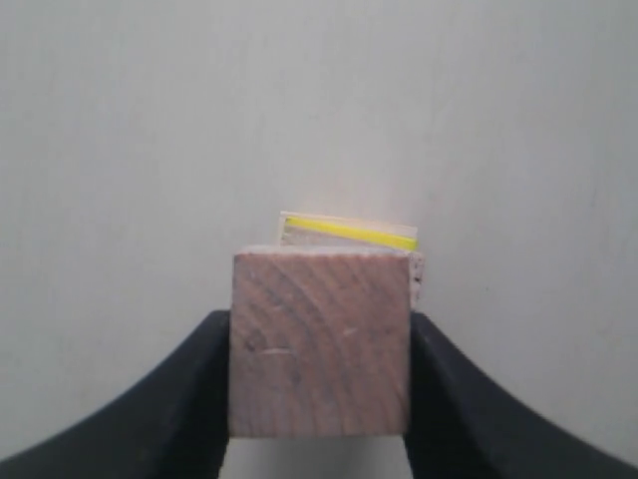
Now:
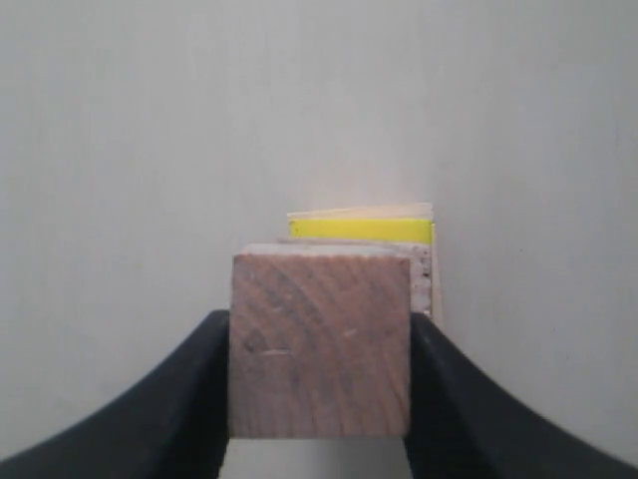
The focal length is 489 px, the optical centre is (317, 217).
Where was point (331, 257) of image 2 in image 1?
moved
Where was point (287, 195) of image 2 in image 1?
[281, 193]
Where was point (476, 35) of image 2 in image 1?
[484, 82]
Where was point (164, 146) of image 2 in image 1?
[172, 122]
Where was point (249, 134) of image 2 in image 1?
[256, 128]
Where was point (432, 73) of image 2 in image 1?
[437, 108]
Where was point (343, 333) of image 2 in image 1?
moved
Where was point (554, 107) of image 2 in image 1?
[542, 163]
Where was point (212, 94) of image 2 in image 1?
[228, 83]
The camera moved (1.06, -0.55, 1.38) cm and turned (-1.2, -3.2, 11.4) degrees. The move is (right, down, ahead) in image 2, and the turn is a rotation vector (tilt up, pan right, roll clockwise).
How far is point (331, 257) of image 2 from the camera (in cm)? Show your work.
Same point in image 1: it moved, so can't triangulate
Depth by eye ≈ 10.5 cm
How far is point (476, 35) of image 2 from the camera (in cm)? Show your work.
Same point in image 1: (484, 82)
Lens distortion: small
Corrected for the turn = (484, 82) rotated by (1.2, 3.2, -11.4) degrees = (484, 34)
Shift in x = 484 - 476 = 8 px, too small to triangulate
Depth by eye ≈ 34.1 cm
